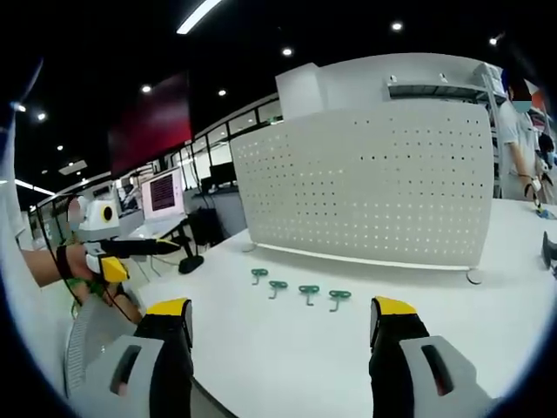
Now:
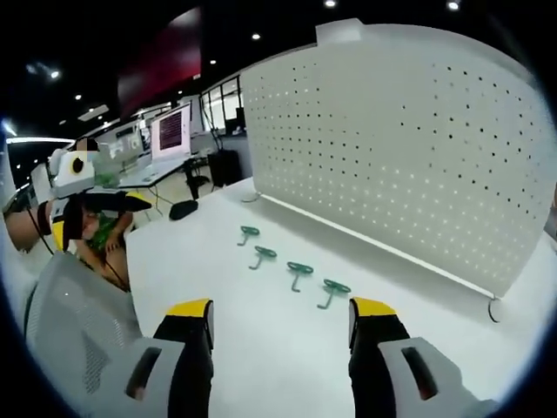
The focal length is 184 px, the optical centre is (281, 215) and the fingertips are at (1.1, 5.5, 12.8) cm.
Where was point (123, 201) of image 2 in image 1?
[153, 247]
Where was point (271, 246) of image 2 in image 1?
[281, 279]
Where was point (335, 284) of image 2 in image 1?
[338, 293]
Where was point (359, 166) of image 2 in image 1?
[337, 206]
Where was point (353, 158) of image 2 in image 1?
[332, 202]
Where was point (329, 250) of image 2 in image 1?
[327, 274]
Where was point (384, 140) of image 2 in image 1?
[352, 183]
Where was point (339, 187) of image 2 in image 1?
[324, 225]
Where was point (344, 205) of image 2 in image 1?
[330, 239]
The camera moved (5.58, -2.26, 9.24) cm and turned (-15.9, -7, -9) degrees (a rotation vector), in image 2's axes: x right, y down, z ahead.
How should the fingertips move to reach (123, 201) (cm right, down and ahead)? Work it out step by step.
In image 1: (153, 247)
Lens distortion: too large to triangulate
Depth by eye ≈ 19.6 cm
Right of the camera ≈ -23.3 cm
Down from the camera ≈ -2.0 cm
From the fingertips = (right, down, depth) - fingertips = (-23.3, -2.0, 19.6) - (1.1, 5.5, 12.8) = (-24.4, -7.5, 6.8) cm
Would the fingertips close on that exact spot? no
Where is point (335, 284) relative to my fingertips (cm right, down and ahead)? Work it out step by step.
In image 1: (338, 293)
Lens distortion: too large to triangulate
Depth by eye ≈ 24.7 cm
Right of the camera ≈ 7.8 cm
Down from the camera ≈ 10.2 cm
From the fingertips = (right, down, depth) - fingertips = (7.8, 10.2, 24.7) - (1.1, 5.5, 12.8) = (6.7, 4.7, 11.9) cm
Would the fingertips close on that exact spot? no
